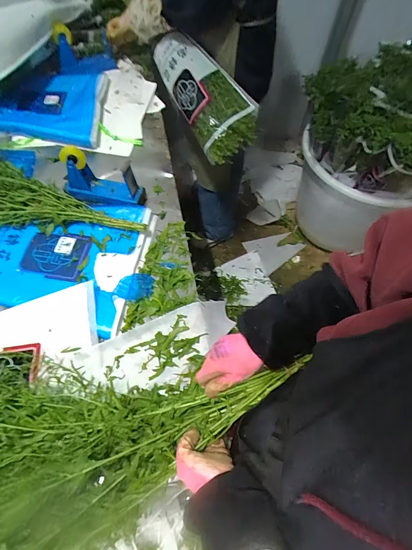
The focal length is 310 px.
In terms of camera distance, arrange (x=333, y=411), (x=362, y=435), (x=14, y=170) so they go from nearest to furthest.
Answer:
(x=362, y=435) → (x=333, y=411) → (x=14, y=170)

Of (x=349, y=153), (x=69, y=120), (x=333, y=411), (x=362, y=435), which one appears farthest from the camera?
(x=349, y=153)

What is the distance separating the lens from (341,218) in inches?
58.32

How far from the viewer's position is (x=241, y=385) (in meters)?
0.483

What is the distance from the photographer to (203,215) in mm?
1584

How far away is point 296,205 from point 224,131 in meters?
1.042

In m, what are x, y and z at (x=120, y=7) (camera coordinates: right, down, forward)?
(-0.284, -0.888, 1.034)

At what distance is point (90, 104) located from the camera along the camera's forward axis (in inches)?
37.58

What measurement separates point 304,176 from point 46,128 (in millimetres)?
1100

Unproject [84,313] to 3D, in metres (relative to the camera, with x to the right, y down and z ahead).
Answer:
(-0.245, 0.078, 0.628)

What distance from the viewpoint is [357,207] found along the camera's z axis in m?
1.384

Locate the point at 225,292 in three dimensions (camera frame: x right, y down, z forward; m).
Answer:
(0.097, 0.086, 1.568)

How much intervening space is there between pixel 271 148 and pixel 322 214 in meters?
0.809

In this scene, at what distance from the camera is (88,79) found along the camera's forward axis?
1042 mm

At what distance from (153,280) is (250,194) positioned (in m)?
1.392

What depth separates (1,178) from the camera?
721mm

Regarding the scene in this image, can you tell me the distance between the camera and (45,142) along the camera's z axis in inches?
35.74

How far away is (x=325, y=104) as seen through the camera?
113.8cm

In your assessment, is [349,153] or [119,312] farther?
[349,153]

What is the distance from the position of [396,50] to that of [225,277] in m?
1.262

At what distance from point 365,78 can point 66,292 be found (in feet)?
4.243

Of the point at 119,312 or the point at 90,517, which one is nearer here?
the point at 90,517

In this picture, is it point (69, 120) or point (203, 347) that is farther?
point (69, 120)
